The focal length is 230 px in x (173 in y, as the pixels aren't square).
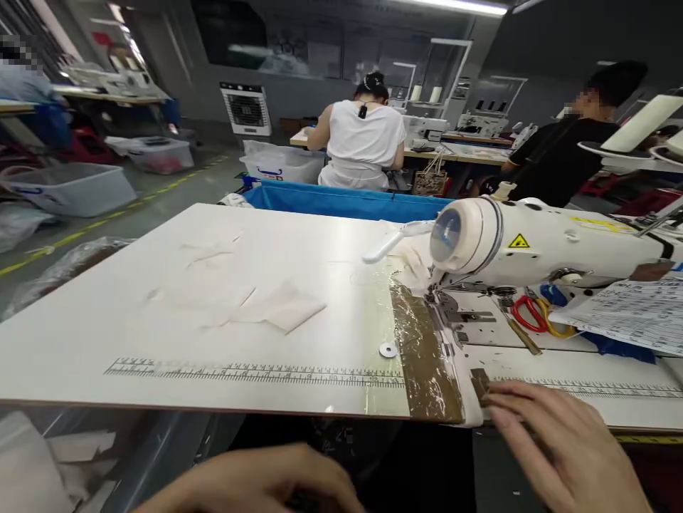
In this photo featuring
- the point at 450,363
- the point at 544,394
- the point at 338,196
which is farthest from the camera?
the point at 338,196

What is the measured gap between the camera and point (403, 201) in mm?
858

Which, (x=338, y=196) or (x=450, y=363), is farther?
(x=338, y=196)

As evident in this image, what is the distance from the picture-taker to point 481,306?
387 millimetres

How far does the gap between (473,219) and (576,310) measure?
0.235m

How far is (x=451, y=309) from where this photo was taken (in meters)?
0.378

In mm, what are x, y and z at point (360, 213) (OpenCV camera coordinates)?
(77, -223, 874)

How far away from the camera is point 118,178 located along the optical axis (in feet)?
5.825

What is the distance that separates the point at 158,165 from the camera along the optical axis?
205.3 centimetres

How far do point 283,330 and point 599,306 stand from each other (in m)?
0.412

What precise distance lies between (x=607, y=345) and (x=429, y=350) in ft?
0.977

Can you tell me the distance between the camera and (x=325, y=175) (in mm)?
1275

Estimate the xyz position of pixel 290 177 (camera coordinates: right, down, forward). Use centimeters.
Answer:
(-30.2, -63.1, 139.4)

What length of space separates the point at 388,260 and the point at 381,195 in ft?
1.628

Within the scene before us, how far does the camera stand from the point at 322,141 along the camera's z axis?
116.1 cm

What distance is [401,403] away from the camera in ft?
0.836

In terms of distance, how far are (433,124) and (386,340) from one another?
1.586 m

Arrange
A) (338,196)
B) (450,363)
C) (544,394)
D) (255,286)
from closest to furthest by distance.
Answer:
1. (544,394)
2. (450,363)
3. (255,286)
4. (338,196)

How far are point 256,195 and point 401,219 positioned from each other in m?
0.578

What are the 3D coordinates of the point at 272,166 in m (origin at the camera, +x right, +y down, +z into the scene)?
(-0.382, -0.671, 1.313)

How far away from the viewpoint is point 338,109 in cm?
97.5

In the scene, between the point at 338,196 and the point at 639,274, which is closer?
the point at 639,274
